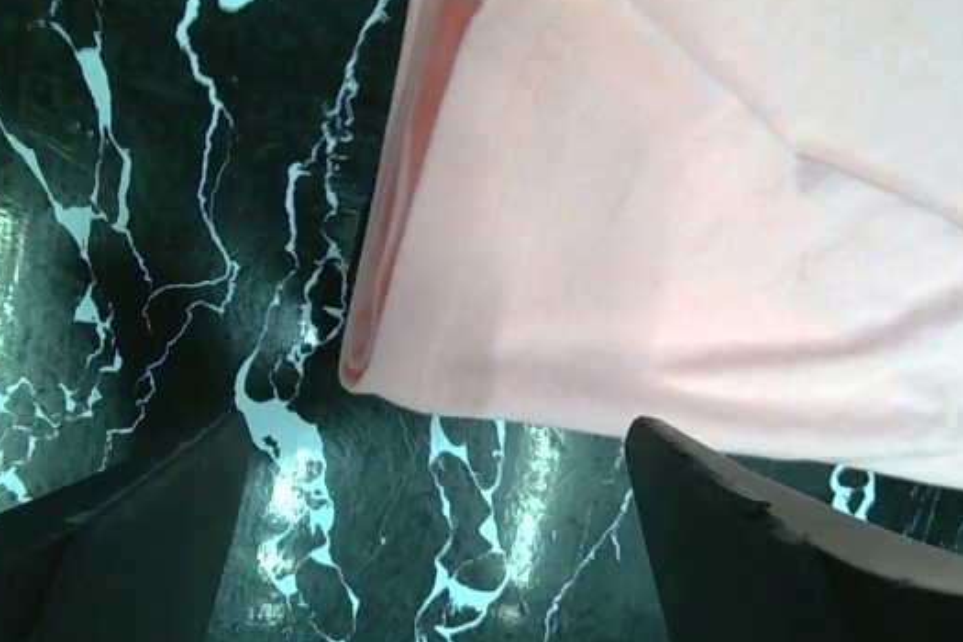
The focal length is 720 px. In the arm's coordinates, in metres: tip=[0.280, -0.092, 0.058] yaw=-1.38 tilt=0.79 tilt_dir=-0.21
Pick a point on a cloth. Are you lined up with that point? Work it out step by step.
Cloth: at (703, 188)
Where the gripper would land, going straight down: (385, 401)
Gap right in the image ≈ 0.101 m
Gap up in the image ≈ 0.058 m
Image right, in the arm's axes = (cos(yaw), sin(yaw)) = (cos(-1.38), sin(-1.38)) = (0.190, -0.982)
Image up, in the arm's axes = (-sin(yaw), cos(yaw)) = (0.982, 0.190)
Move = gap right × image right + gap up × image up = 0.101 × (0.190, -0.982) + 0.058 × (0.982, 0.190) = (0.076, -0.088) m
New position = tip + move = (0.280, -0.092) + (0.076, -0.088) = (0.356, -0.180) m
Length of the move = √(0.076² + (-0.088)²) = 0.116 m
Lined up (within 0.02 m)? 0.116 ≥ 0.02, so no
